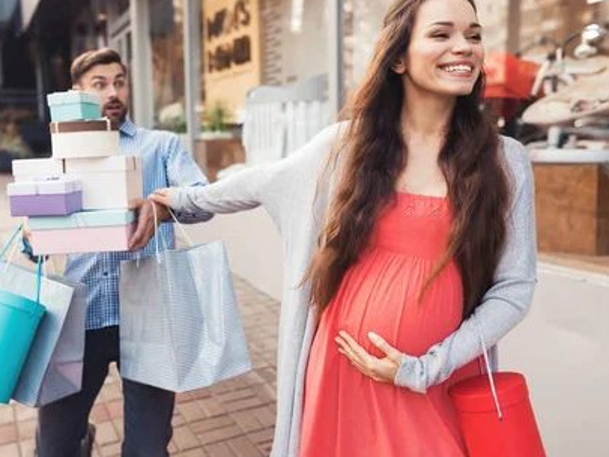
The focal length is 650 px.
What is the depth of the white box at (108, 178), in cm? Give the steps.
Opposite edges: (64, 172), (142, 172)
Real size ≈ 22.4 cm
Size in the image = 142 - 64 = 78 px
Distance = focal length · real size / size in the image = 650 · 22.4 / 78 = 186.7 cm
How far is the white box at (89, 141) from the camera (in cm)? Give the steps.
Opposite edges: (51, 142), (119, 137)
Real size ≈ 19.3 cm
Size in the image = √((119 - 51)² + (142 - 137)²) = 68 px
Distance = focal length · real size / size in the image = 650 · 19.3 / 68 = 184.5 cm
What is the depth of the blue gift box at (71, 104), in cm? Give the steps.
Opposite edges: (48, 107), (101, 103)
Real size ≈ 15.2 cm
Size in the image = √((101 - 48)² + (107 - 103)²) = 53 px
Distance = focal length · real size / size in the image = 650 · 15.2 / 53 = 186.4 cm
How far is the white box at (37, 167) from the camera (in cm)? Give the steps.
Opposite edges: (12, 170), (63, 167)
Real size ≈ 14.6 cm
Size in the image = √((63 - 12)² + (170 - 167)²) = 51 px
Distance = focal length · real size / size in the image = 650 · 14.6 / 51 = 186.1 cm
